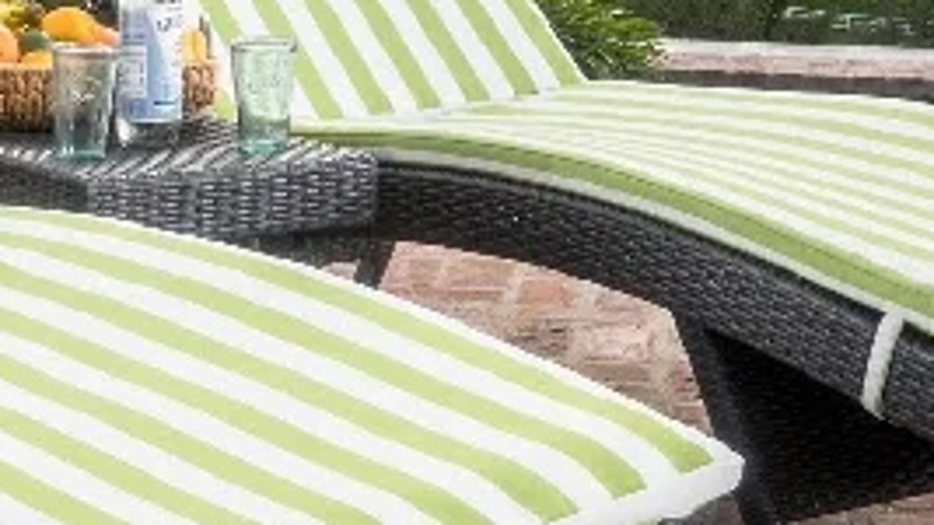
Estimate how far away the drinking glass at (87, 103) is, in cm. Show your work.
Edge pixels: (81, 45), (81, 164)
Physical size: about 17.3 cm
Apparent size = 164 - 45 = 119 px
Focal length: about 2910 px
Depth = focal length * physical size / apparent size = 2910 * 17.3 / 119 = 423.1 cm
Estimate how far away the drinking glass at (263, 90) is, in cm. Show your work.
Edge pixels: (263, 35), (263, 159)
Physical size: about 18.2 cm
Apparent size = 159 - 35 = 124 px
Depth = focal length * physical size / apparent size = 2910 * 18.2 / 124 = 427.1 cm
